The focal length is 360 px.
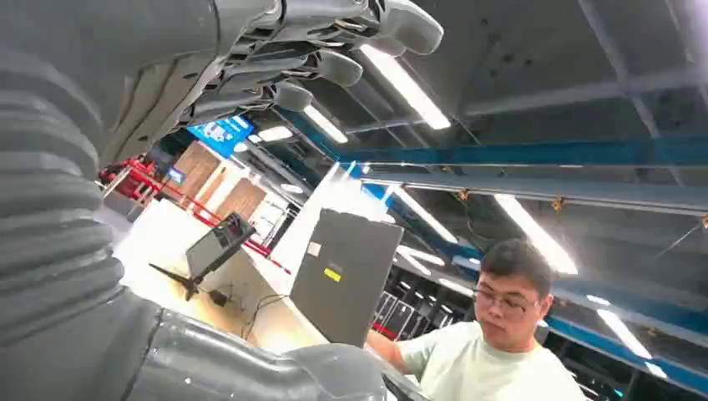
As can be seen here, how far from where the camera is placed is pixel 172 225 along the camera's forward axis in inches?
64.69
